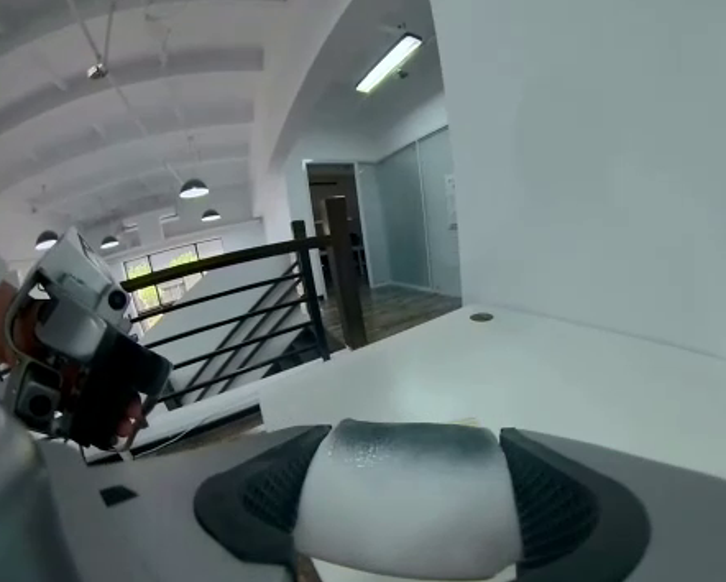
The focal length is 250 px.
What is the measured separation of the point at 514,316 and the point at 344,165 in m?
4.730

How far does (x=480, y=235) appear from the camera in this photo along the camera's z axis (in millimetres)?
649

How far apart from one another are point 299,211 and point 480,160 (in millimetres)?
4072

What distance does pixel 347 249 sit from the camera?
186.2 cm

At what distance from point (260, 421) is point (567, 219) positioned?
2.017 meters

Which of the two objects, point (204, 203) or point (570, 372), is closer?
point (570, 372)

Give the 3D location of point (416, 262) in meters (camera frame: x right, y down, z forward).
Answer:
(0.965, -0.537, 4.460)

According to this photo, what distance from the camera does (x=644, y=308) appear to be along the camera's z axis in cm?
29.1

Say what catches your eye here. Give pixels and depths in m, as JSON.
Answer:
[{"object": "black railing", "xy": [230, 309], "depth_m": 2.147}]

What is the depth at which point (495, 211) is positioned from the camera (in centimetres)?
58.4

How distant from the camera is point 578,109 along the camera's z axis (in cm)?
32.4

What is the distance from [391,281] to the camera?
17.659 feet

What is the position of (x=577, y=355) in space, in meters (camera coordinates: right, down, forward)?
(0.378, 0.114, 0.329)

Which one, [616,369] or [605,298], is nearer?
[616,369]

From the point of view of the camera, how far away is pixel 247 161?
6.730 m

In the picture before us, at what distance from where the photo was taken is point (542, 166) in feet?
1.433

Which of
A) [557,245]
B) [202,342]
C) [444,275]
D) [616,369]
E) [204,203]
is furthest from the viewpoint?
[204,203]

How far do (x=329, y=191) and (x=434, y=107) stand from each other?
104.98 inches
